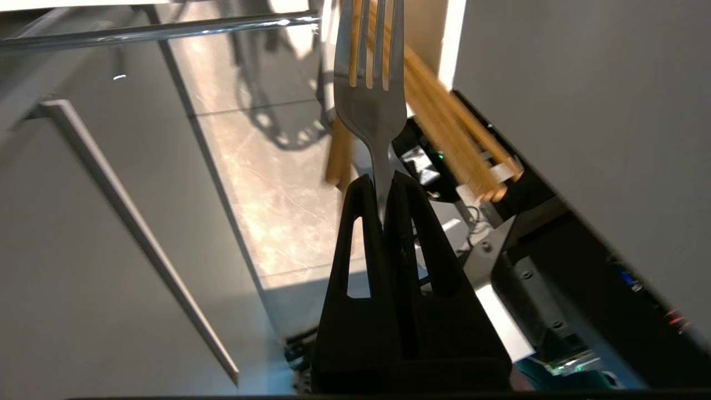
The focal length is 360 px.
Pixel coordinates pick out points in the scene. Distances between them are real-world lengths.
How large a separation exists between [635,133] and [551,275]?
0.708 feet

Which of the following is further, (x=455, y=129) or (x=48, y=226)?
(x=48, y=226)

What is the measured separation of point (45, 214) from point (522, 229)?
18.08 inches

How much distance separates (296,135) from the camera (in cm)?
94.5

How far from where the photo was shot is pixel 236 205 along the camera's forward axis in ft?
3.459

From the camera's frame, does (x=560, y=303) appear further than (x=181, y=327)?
No

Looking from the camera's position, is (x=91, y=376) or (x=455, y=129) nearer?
(x=455, y=129)

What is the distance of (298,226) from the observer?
1.161 m

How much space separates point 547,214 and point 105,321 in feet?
1.543

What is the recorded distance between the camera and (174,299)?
20.93 inches

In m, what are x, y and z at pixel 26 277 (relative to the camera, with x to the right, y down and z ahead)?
(-0.261, 0.057, 0.282)

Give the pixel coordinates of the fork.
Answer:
(371,94)

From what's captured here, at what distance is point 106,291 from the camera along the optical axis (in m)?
0.375

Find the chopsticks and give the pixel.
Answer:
[450,139]

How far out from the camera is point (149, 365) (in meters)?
0.429

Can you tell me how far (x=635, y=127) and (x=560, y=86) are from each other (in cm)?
5.0

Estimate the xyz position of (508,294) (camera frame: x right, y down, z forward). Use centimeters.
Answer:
(16.4, 9.6, 38.8)

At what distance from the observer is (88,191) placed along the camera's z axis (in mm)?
371

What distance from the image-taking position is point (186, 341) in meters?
0.546
